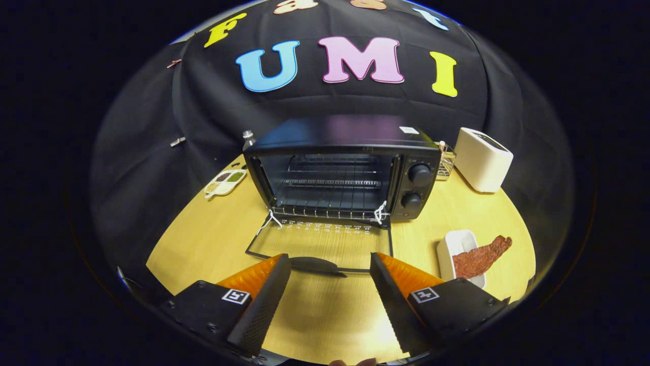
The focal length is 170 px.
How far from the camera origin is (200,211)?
0.428 metres

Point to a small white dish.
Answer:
[452,244]

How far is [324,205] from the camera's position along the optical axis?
1.235ft

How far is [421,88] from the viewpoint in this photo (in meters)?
0.532

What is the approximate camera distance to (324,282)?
0.246m

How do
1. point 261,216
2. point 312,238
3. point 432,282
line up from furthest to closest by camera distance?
point 261,216 → point 312,238 → point 432,282

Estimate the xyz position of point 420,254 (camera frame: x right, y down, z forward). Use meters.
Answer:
(0.173, 0.142, 0.262)

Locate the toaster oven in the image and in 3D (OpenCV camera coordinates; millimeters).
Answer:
(345, 168), at (42, -69, 453)

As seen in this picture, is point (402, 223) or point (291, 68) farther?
point (291, 68)

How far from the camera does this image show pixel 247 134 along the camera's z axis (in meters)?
0.402

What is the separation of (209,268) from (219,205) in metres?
0.243

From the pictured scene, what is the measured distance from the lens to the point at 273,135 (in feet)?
1.025

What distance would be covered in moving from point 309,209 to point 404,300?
0.966 ft

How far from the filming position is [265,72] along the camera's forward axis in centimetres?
53.1

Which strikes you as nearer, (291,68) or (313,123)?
(313,123)

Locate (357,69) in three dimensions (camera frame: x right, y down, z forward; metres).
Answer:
(0.116, -0.582, 0.519)

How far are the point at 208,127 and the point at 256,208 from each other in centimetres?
68.4

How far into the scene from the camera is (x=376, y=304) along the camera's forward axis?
0.196 m

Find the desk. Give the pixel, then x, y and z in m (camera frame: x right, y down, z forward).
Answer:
(213,239), at (-0.302, 0.146, 0.335)

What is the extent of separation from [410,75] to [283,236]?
845 millimetres
